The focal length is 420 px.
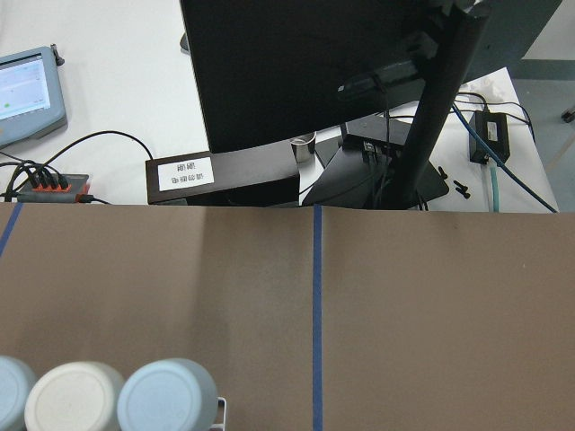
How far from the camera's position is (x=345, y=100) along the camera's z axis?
54.9 cm

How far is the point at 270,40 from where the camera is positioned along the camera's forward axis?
0.42 meters

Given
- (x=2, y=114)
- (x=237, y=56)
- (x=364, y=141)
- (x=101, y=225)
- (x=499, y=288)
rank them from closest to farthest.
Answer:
(x=237, y=56), (x=499, y=288), (x=101, y=225), (x=364, y=141), (x=2, y=114)

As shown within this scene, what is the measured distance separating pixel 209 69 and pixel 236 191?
0.727 ft

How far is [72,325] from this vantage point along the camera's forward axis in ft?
1.55

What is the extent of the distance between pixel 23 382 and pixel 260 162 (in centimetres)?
41.7

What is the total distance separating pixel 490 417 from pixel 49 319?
1.613 feet

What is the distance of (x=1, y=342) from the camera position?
0.46m

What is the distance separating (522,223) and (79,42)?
0.91 metres

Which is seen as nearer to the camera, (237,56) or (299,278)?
(237,56)

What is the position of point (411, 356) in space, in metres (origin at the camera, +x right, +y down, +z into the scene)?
(0.136, 0.157, 0.457)

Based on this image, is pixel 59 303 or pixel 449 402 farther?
pixel 59 303

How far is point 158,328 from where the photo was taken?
47.1 centimetres

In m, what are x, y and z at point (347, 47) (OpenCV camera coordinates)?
(0.066, -0.188, 0.467)

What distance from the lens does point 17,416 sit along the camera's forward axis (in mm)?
295

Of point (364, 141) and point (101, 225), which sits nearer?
point (101, 225)

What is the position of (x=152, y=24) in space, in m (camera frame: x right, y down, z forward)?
(-0.301, -0.419, 0.916)

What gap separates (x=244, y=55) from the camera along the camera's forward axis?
16.92 inches

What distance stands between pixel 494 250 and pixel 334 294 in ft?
0.70

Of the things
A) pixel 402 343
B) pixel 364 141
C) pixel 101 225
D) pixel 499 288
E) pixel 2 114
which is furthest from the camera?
pixel 2 114

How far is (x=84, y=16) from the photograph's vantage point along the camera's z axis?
931 mm

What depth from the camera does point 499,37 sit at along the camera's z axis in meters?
0.58

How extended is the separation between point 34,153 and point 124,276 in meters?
0.38
